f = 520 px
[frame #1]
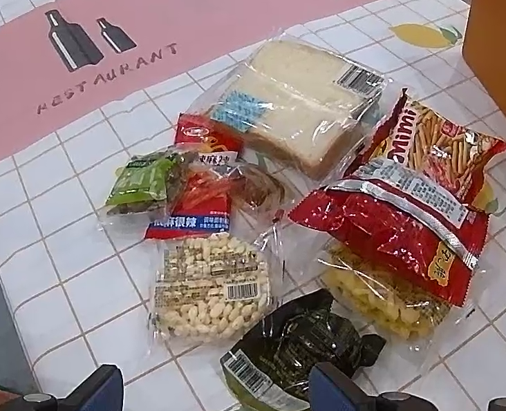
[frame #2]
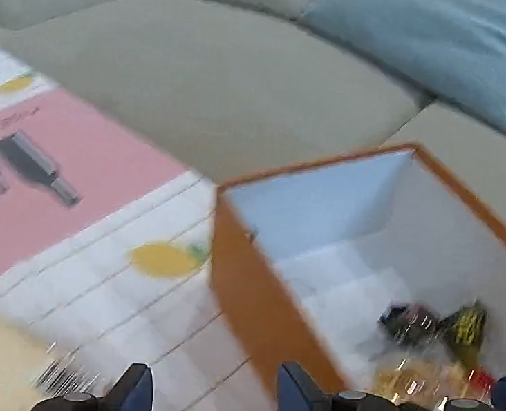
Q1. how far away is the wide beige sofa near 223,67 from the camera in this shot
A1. The distance between the lens and the wide beige sofa near 223,67 is 78.8 cm.

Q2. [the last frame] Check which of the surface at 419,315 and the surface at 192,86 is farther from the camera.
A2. Depth comparison of the surface at 419,315 and the surface at 192,86: the farther is the surface at 192,86.

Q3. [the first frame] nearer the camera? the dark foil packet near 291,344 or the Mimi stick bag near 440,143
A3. Looking at the dark foil packet near 291,344 and the Mimi stick bag near 440,143, what sits nearer the lens is the dark foil packet.

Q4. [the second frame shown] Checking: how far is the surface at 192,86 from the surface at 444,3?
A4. The 3D distance between the surface at 192,86 and the surface at 444,3 comes to 43.7 cm.

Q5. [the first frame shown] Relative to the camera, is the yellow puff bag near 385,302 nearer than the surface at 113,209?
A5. Yes

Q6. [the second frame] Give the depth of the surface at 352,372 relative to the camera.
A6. The camera is separated from the surface at 352,372 by 41.2 cm.

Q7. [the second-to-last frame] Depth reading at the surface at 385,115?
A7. The surface at 385,115 lies at roughly 39.7 cm from the camera.

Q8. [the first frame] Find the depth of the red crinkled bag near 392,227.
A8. The camera's distance to the red crinkled bag near 392,227 comes out to 31.6 cm.

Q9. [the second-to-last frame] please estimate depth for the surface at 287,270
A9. The depth at the surface at 287,270 is 36.1 cm.

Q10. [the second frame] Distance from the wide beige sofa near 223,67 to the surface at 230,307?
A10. As the crow flies, the surface at 230,307 to the wide beige sofa near 223,67 is 47.5 cm.

